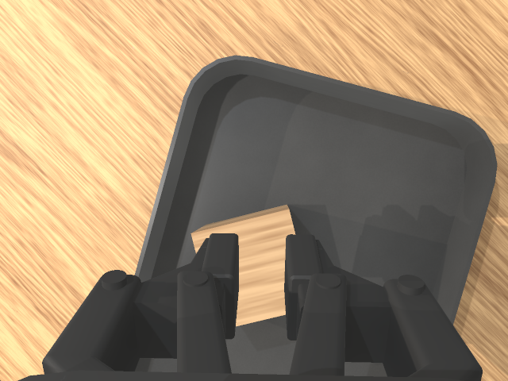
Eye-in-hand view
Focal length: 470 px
Measured from the fingertips, the block is 111 millimetres away.
Along the tool axis, the tray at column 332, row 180 sits beyond the tool tip by 152 millimetres.
Laterally, the tray lies away from the gripper tips by 39 millimetres to the right.
The point at column 178, row 5 lies to the gripper's left.
